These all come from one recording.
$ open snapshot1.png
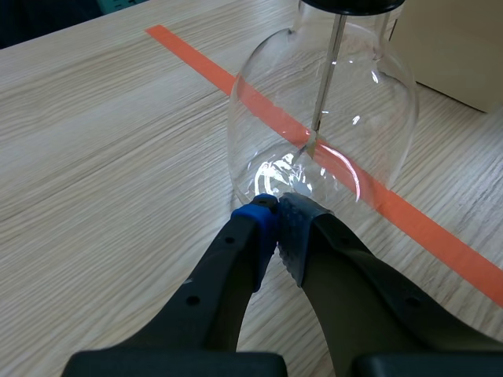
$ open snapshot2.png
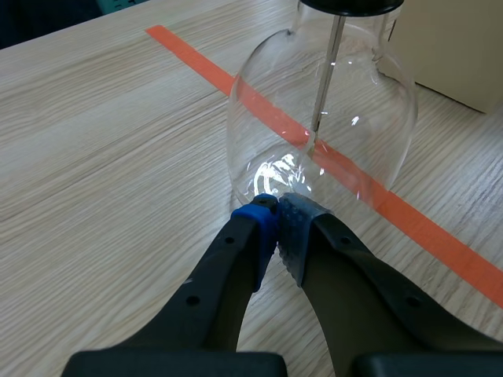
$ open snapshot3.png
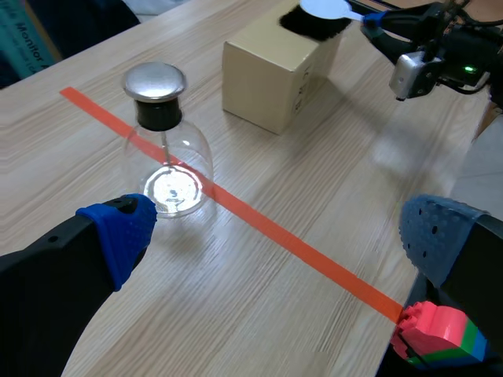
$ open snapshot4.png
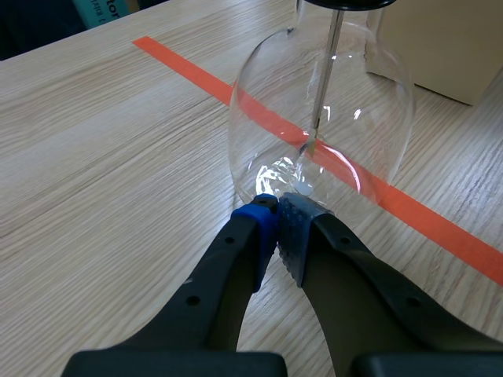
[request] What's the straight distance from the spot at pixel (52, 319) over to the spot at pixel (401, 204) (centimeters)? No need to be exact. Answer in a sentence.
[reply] The distance is about 20 cm.
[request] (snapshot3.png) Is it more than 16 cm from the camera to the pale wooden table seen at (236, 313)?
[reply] yes
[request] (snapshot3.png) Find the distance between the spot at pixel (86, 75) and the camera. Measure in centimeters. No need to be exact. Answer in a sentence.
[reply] The camera is 46 cm from the spot at pixel (86, 75).
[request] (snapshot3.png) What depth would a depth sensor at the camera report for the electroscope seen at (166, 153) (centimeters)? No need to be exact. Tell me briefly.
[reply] Around 29 cm.
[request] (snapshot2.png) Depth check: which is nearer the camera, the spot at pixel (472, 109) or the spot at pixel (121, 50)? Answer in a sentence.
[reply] The spot at pixel (472, 109) is closer to the camera.
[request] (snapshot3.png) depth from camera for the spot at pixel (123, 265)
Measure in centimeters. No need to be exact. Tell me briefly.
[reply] 9 cm.
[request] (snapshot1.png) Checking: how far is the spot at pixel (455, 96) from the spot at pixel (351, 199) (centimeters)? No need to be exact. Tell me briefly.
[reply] roughly 14 cm
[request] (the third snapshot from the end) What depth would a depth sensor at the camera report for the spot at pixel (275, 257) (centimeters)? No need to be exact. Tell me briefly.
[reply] Estimated at 17 cm.
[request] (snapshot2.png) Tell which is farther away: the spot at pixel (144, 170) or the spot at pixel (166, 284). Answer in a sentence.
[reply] The spot at pixel (144, 170) is deeper.
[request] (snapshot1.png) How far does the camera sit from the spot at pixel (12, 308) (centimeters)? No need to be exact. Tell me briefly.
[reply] 16 cm, roughly.
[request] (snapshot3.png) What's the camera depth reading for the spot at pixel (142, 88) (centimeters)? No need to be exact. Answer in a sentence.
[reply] I'd say 24 cm.
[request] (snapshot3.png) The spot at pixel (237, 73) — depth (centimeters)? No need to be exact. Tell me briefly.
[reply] Around 39 cm.
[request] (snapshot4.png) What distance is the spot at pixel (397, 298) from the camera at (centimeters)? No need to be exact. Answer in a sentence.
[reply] That's 7 cm.
